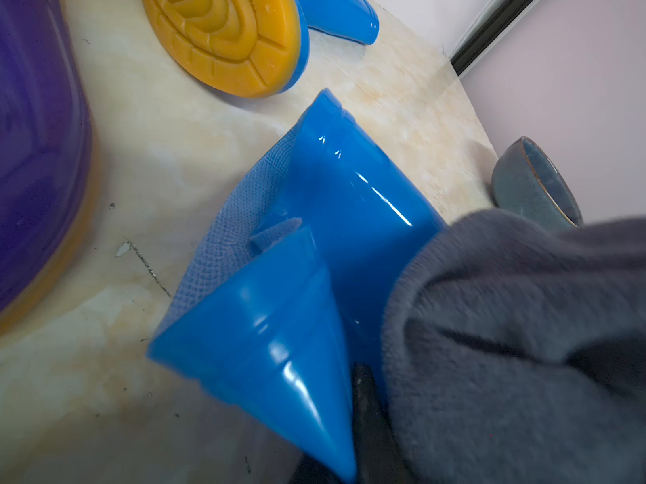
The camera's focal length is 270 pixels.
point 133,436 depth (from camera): 106mm
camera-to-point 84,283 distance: 116mm
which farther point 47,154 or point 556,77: point 556,77
